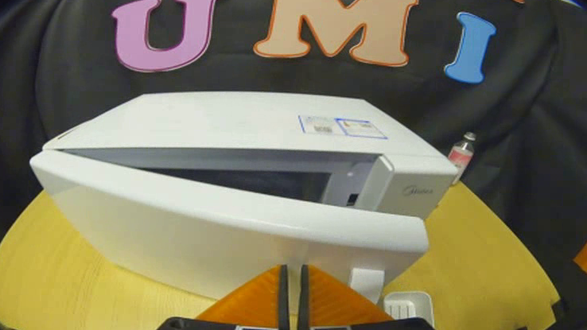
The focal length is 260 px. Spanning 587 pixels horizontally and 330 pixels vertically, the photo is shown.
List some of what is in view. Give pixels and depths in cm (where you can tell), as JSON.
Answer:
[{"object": "microwave oven", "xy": [232, 206], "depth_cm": 13.1}, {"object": "table", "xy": [57, 285]}]

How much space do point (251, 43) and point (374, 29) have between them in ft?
0.921

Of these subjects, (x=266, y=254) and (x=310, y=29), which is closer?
(x=266, y=254)

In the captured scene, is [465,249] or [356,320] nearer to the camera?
[356,320]

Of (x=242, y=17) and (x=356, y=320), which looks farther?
(x=242, y=17)

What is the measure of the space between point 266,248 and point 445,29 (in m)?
0.634

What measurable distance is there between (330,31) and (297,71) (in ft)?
0.442

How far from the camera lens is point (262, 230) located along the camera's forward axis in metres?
0.126

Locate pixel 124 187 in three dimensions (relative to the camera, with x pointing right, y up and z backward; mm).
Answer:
(-102, -14, -128)

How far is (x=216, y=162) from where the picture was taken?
0.611ft

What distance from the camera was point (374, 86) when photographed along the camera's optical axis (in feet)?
1.881

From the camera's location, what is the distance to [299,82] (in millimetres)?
572

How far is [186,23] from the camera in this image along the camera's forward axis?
464 mm

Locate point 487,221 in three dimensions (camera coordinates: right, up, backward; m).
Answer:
(0.495, -0.154, -0.492)

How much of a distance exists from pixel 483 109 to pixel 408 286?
1.816 feet

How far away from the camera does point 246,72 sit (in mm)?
550

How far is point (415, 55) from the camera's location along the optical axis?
19.90 inches

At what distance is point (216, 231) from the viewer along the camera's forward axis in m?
0.132
